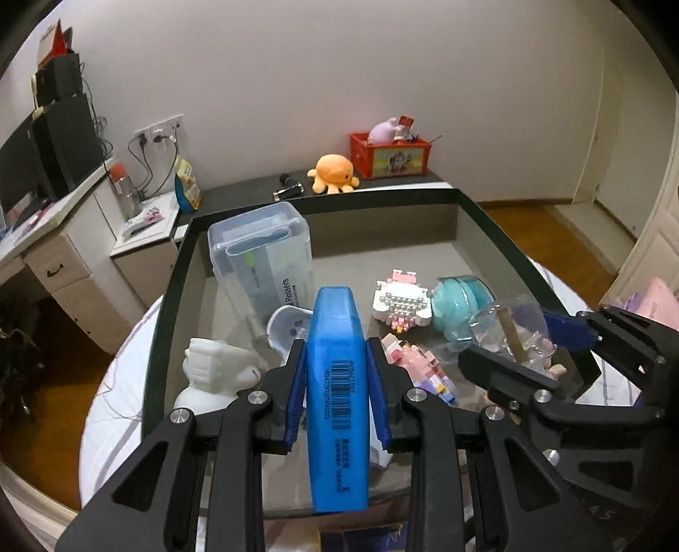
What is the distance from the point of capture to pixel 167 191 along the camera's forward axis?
1.006m

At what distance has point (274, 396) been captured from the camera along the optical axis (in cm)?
7.9

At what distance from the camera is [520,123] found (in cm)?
122.4

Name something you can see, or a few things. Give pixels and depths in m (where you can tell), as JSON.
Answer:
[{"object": "blue plastic case", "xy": [337, 394], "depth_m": 0.097}, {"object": "box", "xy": [500, 237], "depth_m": 0.201}, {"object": "block-built toy", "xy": [400, 304], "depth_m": 0.179}, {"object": "white figurine", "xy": [211, 365], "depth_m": 0.126}, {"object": "clear flosser case", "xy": [259, 254]}, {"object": "teal round container", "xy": [458, 305], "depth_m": 0.156}]

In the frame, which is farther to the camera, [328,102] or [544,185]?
[544,185]

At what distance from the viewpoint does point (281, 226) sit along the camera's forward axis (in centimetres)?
14.3

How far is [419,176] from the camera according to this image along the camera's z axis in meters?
1.106

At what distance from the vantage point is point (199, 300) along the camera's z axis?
0.685ft

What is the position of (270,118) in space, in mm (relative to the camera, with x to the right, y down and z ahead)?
(-272, -696, 956)

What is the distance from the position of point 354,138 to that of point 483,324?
1.147 m

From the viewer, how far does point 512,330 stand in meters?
0.111

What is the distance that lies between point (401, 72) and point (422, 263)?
1.199 meters

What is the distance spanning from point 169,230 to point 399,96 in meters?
1.177

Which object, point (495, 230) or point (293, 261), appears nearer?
point (293, 261)

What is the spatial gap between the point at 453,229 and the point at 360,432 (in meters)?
0.251

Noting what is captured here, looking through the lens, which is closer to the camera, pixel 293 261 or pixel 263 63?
pixel 293 261

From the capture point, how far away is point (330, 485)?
0.078 meters

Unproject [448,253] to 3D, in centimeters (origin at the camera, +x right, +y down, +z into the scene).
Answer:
(12.3, -2.8, 26.0)
